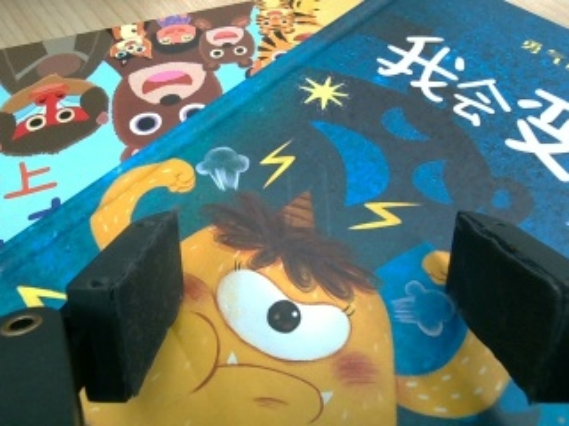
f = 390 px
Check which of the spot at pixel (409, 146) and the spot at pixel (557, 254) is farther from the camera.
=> Looks like the spot at pixel (409, 146).
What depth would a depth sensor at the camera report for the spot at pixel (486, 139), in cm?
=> I'd estimate 13.0 centimeters.
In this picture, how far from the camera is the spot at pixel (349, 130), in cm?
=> Estimated at 13.2 centimeters.
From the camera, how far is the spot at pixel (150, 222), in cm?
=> Somewhere near 8.2 centimeters.
